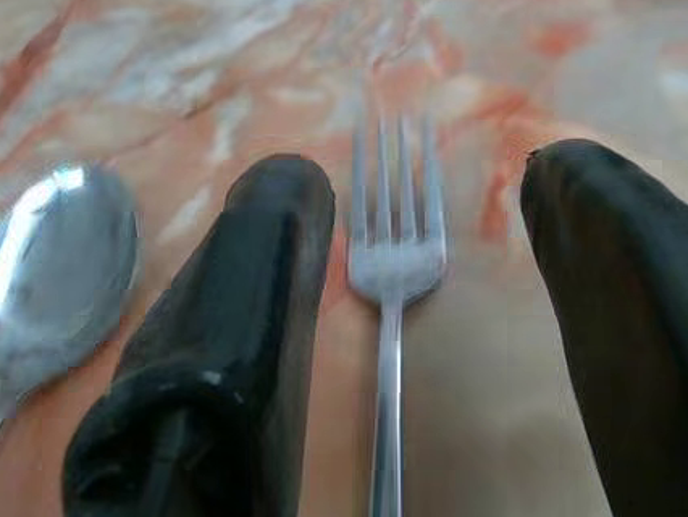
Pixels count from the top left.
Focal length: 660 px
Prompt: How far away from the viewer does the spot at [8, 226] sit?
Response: 15.8 centimetres, roughly.

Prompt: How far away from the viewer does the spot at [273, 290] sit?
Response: 6.7 centimetres, roughly.

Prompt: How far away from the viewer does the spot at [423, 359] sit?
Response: 13.6 centimetres, roughly.

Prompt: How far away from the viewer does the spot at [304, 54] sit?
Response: 24.2 centimetres, roughly.

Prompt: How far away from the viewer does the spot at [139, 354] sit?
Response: 6.6 centimetres, roughly.

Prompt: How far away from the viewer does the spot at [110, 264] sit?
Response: 15.6 centimetres, roughly.

